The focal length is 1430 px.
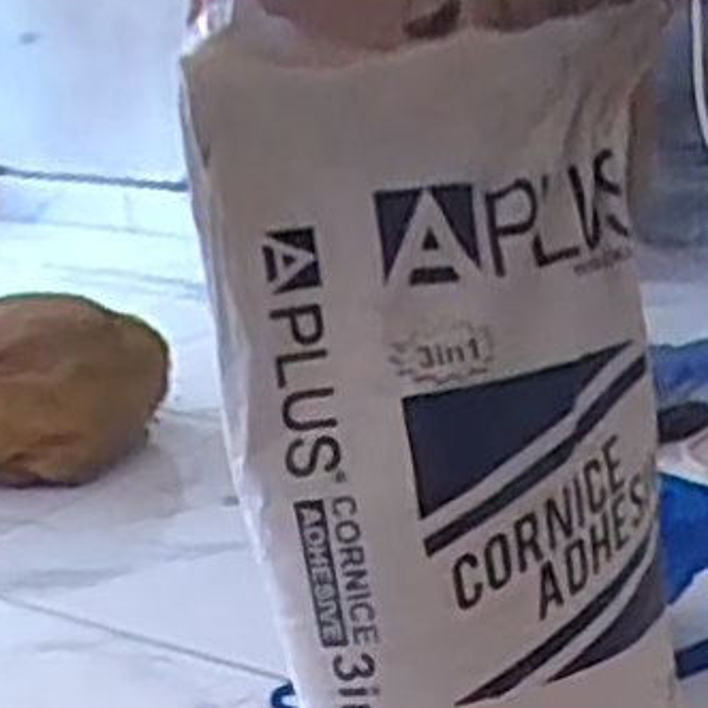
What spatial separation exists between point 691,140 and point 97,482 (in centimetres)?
117.2

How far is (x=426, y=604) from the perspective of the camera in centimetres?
80.3

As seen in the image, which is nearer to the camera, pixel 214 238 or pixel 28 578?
pixel 214 238

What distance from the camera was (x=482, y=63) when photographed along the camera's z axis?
2.662ft

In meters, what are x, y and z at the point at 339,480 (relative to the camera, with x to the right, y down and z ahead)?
(-0.009, 0.072, 0.821)

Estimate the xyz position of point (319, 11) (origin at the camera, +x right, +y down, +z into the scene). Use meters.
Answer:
(-0.018, -0.186, 0.814)

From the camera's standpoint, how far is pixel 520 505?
805 mm

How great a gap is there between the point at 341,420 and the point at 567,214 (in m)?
0.176

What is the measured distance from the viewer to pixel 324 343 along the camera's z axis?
82.7 centimetres

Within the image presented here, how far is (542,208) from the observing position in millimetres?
827

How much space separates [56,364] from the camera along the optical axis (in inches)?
60.73

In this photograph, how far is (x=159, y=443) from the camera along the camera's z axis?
1.703m

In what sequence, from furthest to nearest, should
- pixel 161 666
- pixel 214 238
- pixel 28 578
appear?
pixel 28 578
pixel 161 666
pixel 214 238

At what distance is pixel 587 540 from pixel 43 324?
0.854m

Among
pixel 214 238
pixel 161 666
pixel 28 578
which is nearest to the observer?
pixel 214 238

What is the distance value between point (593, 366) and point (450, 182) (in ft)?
0.445

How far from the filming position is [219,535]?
138.5 cm

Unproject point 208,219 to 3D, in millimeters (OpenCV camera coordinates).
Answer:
(-78, -72, 792)

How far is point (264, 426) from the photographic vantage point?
2.726 ft

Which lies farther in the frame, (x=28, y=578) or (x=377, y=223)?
(x=28, y=578)

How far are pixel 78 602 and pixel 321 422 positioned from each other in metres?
0.523

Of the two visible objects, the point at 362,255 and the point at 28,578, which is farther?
the point at 28,578

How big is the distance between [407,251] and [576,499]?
0.172 m
